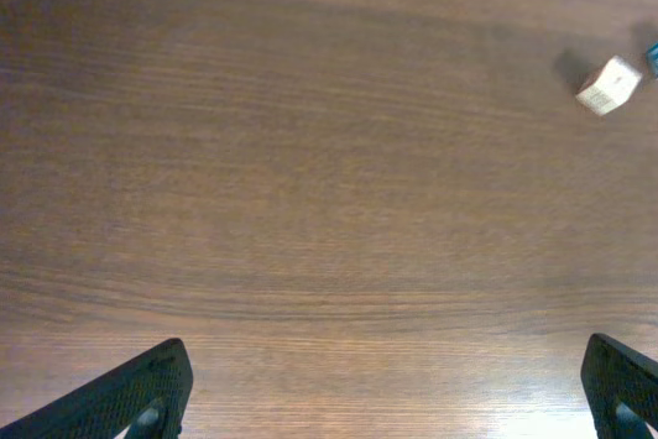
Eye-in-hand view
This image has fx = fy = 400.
Looking at the wrist camera feed, what's the up/down separation between the dog cube seen at (x=606, y=90) and the gripper's pointing line (centimetres)? Just the number. Count up as positive. +2.0
How far is the dog cube seen at (x=606, y=90) from me, looking through this camera (centimetres)? Just the number. 33.8
sideways offset the dog cube seen at (x=606, y=90) vs gripper
[centimetres] Just the number. Count left as positive. -18.4
